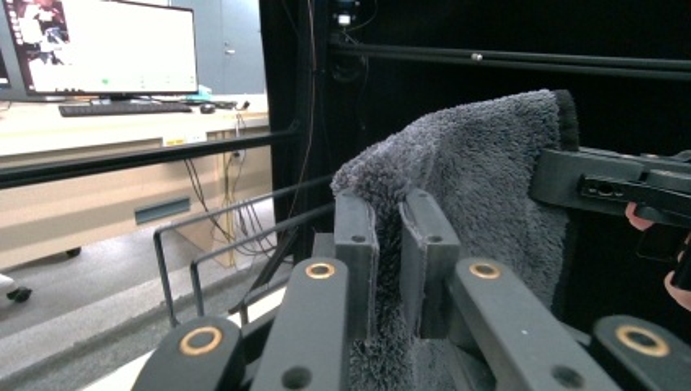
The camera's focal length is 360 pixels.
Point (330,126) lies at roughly 1.44 m from the camera.
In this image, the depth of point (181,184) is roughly 1.42 m.
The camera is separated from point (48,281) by 1.53 m.
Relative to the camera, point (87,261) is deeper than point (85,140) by 0.57 m.
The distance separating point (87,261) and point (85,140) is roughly 0.85 m.
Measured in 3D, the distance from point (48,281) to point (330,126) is 1.40 m.
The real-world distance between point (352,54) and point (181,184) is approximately 0.84 m.
